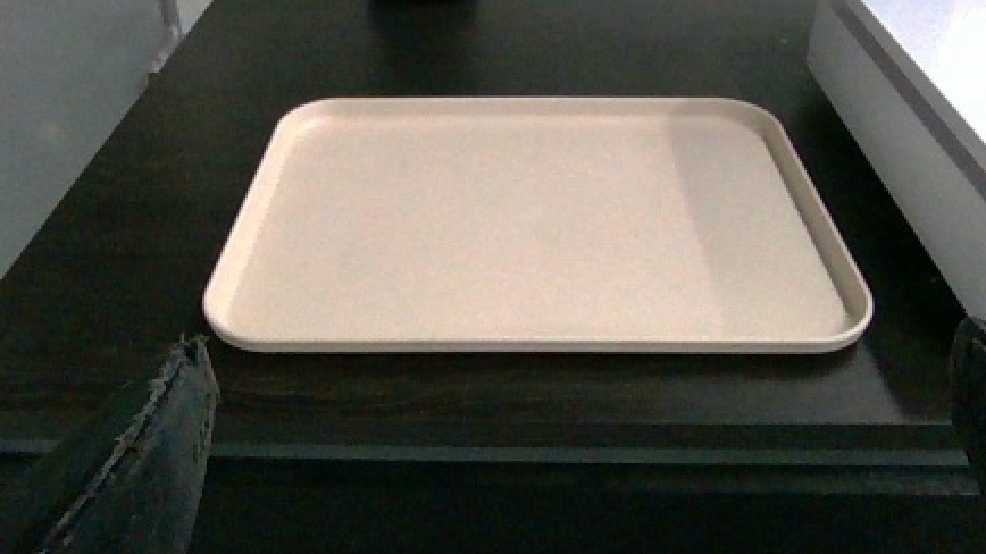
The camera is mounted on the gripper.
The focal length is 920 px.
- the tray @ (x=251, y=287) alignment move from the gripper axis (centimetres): left by 12.8, then down by 21.6
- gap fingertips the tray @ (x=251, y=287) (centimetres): 37.2
